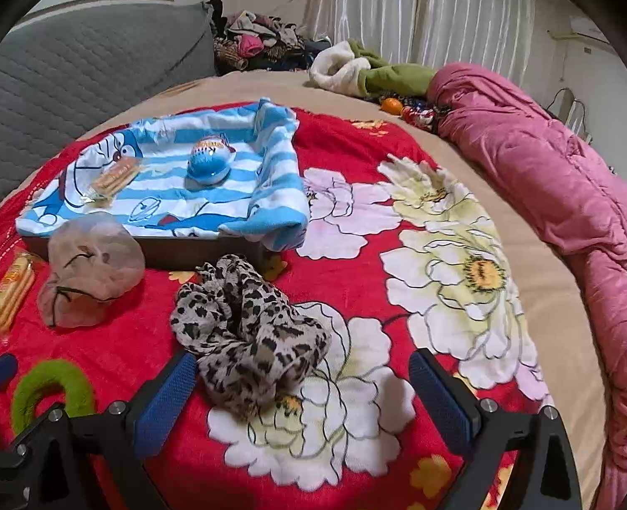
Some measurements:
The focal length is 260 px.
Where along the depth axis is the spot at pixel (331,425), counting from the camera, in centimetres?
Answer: 10 cm.
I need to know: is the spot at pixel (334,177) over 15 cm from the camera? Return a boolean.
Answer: True
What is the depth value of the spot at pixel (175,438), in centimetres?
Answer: 9 cm.
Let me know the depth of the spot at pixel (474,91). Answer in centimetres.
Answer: 46 cm.
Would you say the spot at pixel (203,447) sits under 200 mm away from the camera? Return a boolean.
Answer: True
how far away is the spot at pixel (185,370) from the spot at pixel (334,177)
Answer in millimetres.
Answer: 253 mm.
